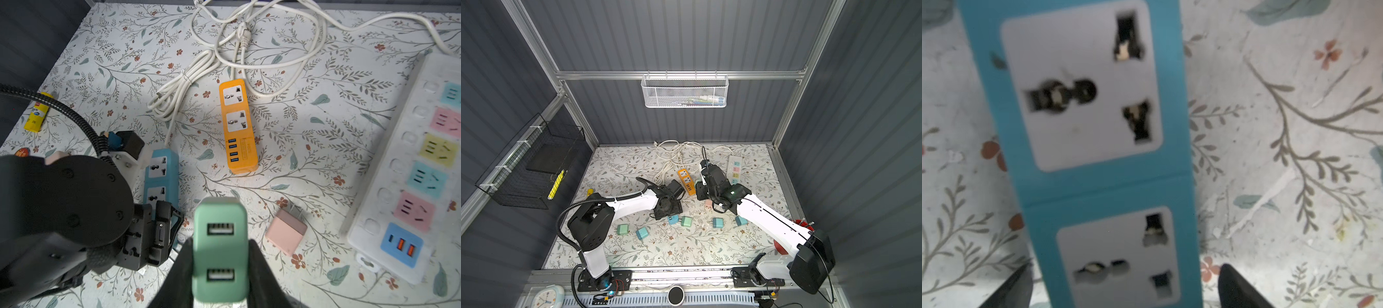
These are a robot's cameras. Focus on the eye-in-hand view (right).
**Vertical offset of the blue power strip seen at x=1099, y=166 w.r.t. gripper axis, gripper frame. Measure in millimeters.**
up by 58

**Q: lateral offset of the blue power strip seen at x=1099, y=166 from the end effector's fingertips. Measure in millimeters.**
left by 6

